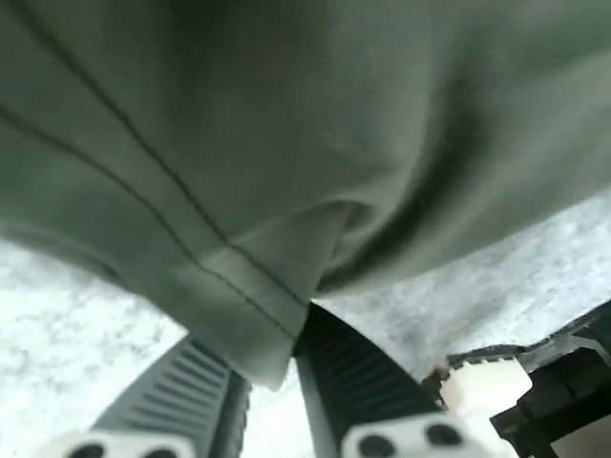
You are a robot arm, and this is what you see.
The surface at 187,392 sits 8.8 centimeters from the camera.
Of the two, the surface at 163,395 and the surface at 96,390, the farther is the surface at 96,390.
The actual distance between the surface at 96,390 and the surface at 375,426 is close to 10.3 centimeters.
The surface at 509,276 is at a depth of 19.9 centimeters.
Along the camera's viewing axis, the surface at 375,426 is 8.0 centimeters out.
